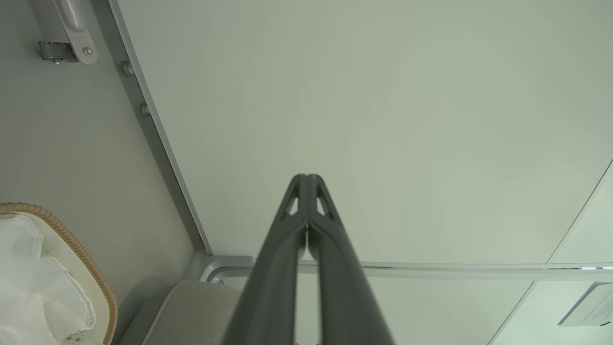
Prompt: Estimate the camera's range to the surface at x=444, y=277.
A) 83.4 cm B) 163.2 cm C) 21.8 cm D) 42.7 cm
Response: A)

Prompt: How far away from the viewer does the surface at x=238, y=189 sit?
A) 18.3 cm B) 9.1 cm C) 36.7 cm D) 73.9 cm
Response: D)

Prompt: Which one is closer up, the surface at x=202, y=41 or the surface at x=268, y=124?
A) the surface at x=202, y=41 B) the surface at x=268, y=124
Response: A)

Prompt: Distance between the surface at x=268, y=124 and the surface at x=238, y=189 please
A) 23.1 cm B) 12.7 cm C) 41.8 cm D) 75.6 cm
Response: A)

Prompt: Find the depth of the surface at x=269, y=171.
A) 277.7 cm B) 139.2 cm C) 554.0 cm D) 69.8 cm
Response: D)

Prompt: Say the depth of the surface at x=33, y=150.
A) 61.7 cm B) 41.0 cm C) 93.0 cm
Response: B)

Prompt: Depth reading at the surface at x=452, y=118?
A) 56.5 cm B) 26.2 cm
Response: A)

